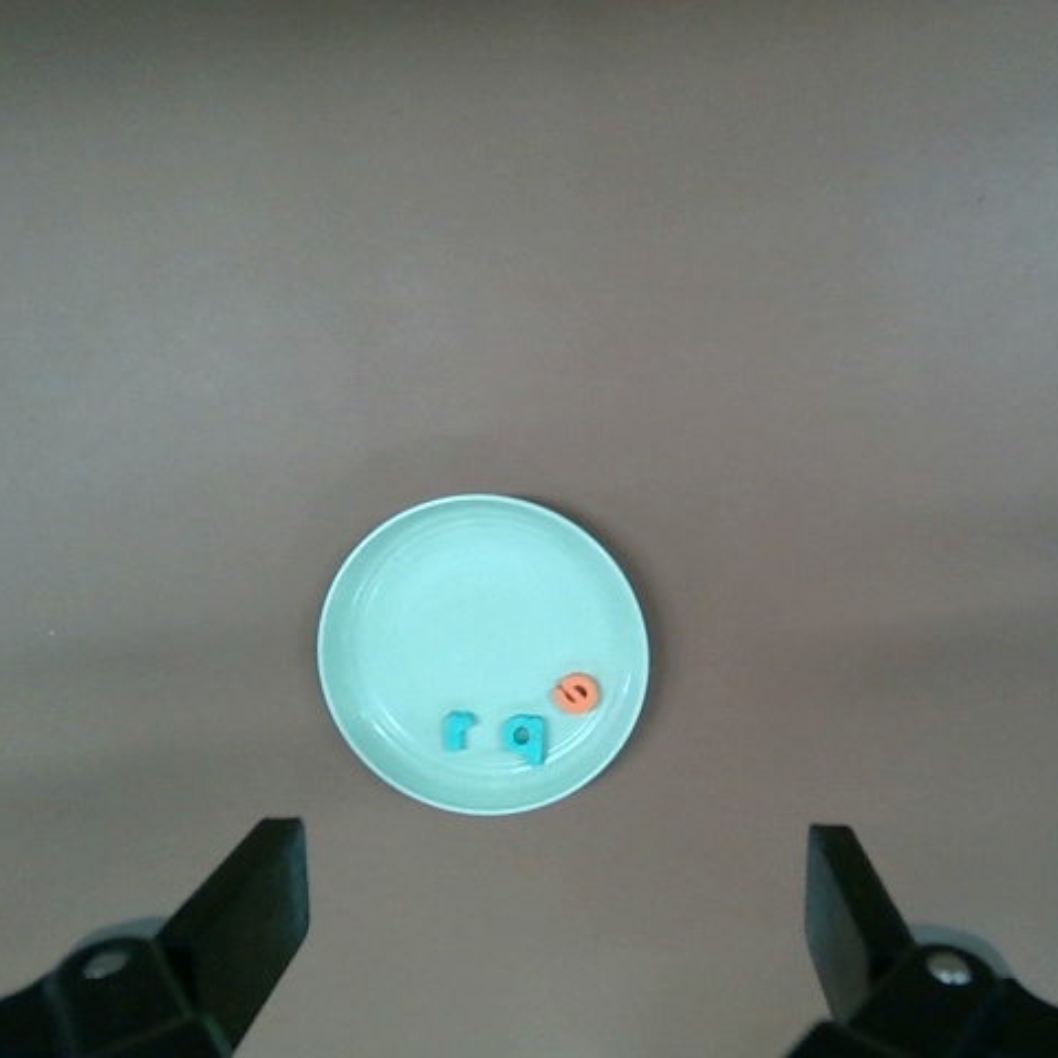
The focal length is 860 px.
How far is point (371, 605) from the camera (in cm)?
52.2
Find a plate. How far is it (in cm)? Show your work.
Location: (479, 640)
Edge pixels: (367, 538), (601, 772)
Size in the image = √((601 - 367)² + (772 - 538)²) = 331 px
True size ≈ 19.8 cm
Depth = focal length × true size / size in the image = 860 × 19.8 / 331 = 51.4 cm
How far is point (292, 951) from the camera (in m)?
0.144
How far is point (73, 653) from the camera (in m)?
0.543
